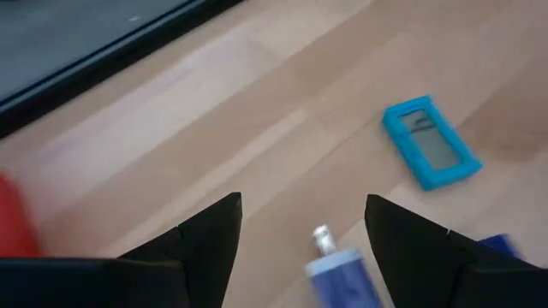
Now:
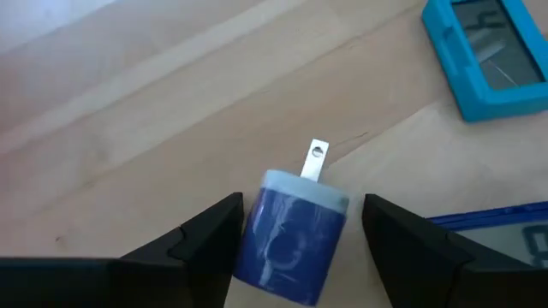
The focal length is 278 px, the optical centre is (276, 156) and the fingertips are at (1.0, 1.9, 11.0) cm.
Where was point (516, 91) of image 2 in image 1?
[447, 174]
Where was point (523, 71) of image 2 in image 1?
[449, 156]
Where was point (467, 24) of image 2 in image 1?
[410, 129]
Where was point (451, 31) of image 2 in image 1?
[400, 137]
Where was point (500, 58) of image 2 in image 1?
[434, 149]
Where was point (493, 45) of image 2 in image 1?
[428, 141]
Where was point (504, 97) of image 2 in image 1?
[441, 178]
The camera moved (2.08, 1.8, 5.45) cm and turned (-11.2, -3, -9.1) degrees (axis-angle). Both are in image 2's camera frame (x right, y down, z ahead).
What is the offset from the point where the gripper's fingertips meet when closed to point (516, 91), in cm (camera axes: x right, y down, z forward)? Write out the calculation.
In image 1: (447, 174)
Lens distortion: small
Corrected for the turn = (447, 174) rotated by (11.2, 3, 9.1) degrees = (466, 148)
Parallax in y = 148 - 91 = 57 px
Pixels from centre = 148 - 156 = -8 px
Depth = (focal length × move down - pixels from centre × move ahead) / parallax = (278 × 1.8 - (-8) × 5.45) / 57 = (500.4 - (-43.6)) / 57 = 544 / 57 = 9.5 cm
Right of the camera ≈ 8.4 cm
Down from the camera ≈ -2.3 cm
From the fingertips = (right, down, depth) - fingertips = (8.4, -2.3, 9.5) - (1.0, 1.9, 11.0) = (7.4, -4.2, -1.5) cm
Between the fingers? no
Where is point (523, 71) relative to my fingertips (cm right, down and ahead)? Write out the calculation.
In image 1: (449, 156)
Lens distortion: small
Corrected for the turn = (449, 156) rotated by (11.2, 3, 9.1) degrees = (474, 130)
Parallax in y = 130 - 71 = 59 px
Pixels from centre = 130 - 156 = -26 px
Depth = (focal length × move down - pixels from centre × move ahead) / parallax = (278 × 1.8 - (-26) × 5.45) / 59 = (500.4 - (-141.7)) / 59 = 642.1 / 59 = 10.9 cm
Right of the camera = (x - centre x) × depth / focal length = (523 - 276) × 10.9 / 278 = 9.7 cm
Down from the camera = (y - centre y) × depth / focal length = (71 - 156) × 10.9 / 278 = -3.3 cm
From the fingertips = (right, down, depth) - fingertips = (9.7, -3.3, 10.9) - (1.0, 1.9, 11.0) = (8.7, -5.2, -0.1) cm
Between the fingers? no
